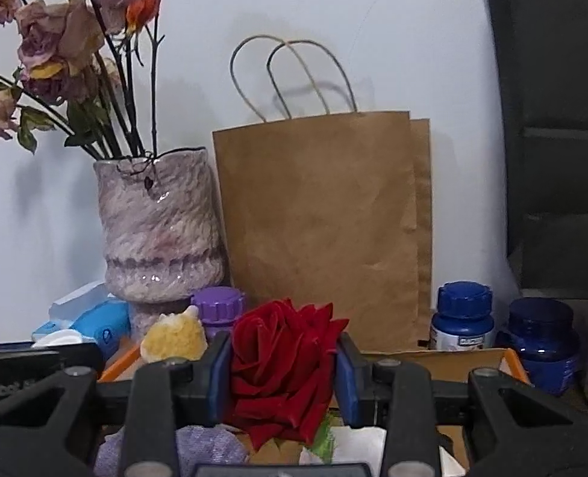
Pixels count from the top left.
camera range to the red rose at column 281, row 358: 127 millimetres
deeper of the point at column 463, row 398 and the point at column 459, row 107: The point at column 459, row 107
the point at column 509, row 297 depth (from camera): 421 millimetres
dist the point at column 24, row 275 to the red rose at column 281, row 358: 746 millimetres
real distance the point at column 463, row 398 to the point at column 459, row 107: 370 millimetres
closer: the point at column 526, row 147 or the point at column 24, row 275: The point at column 526, row 147
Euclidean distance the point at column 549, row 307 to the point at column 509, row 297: 52 millimetres
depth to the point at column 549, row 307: 374 millimetres
